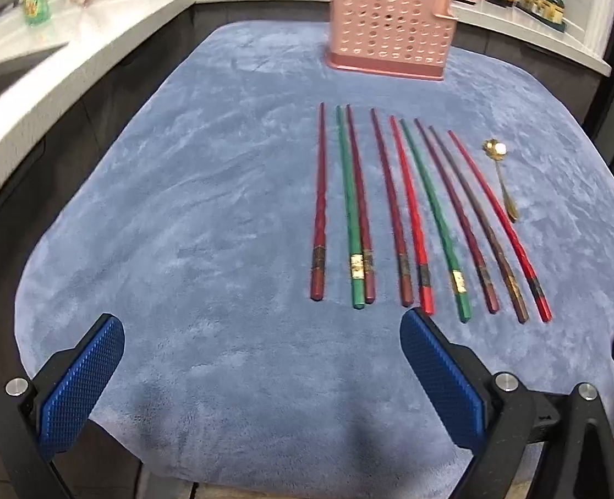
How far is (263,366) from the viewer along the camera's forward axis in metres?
0.192

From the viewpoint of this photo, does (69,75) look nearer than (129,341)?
No

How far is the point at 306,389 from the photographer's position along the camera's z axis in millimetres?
186

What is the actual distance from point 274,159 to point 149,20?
0.448 m

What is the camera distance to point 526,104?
44.2cm

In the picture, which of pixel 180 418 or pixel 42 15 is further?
pixel 42 15

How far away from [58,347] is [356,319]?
203 millimetres

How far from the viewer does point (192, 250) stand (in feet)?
0.774

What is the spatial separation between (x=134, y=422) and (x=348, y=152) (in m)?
0.282

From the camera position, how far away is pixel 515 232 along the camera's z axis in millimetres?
272

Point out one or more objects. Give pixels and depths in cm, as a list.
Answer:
- blue cloth (203, 215): 25.5 cm
- pink perforated utensil holder (391, 18): 36.6 cm
- gold spoon (495, 150): 32.9 cm

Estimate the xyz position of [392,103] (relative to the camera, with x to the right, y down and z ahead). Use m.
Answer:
(0.111, -0.177, 0.384)

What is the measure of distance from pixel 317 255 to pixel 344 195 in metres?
0.067

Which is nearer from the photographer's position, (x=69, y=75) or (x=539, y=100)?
(x=69, y=75)

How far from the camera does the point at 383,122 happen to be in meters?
0.351

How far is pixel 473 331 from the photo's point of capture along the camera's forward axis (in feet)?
0.702

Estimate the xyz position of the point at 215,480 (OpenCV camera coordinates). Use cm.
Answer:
(-4.5, 13.3, 15.4)

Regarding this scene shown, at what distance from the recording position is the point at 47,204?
0.325m
